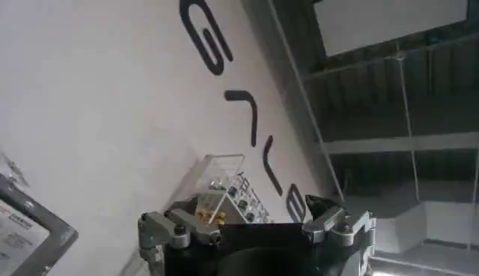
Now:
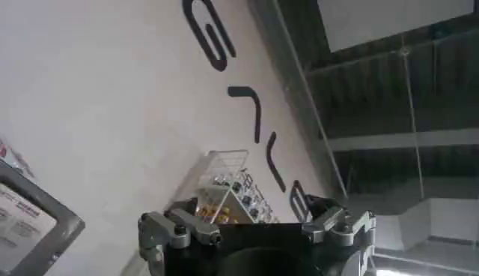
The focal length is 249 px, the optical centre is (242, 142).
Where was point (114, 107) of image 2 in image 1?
[111, 112]
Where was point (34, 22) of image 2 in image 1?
[30, 28]
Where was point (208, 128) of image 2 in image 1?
[205, 132]
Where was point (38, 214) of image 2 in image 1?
[31, 226]
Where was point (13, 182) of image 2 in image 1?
[5, 194]
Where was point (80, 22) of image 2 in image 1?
[77, 27]
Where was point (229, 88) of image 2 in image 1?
[226, 92]
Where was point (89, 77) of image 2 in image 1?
[85, 83]
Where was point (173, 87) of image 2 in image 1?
[169, 92]
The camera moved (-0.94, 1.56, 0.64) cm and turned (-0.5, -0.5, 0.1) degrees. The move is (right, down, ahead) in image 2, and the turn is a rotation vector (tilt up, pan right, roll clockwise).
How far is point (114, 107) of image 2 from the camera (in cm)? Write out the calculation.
Match in image 1: (111, 112)
Lens distortion: small
Corrected for the turn = (111, 112) rotated by (0.5, 0.5, -0.1) degrees = (114, 110)
Disparity in y = 110 − 107 = 3 px, too small to triangulate
Depth by eye ≈ 114.8 cm
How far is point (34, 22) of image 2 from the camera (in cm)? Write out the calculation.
Match in image 1: (30, 28)
Lens distortion: small
Corrected for the turn = (30, 28) rotated by (0.5, 0.5, -0.1) degrees = (33, 27)
Disparity in y = 27 − 22 = 5 px, too small to triangulate
Depth by eye ≈ 93.5 cm
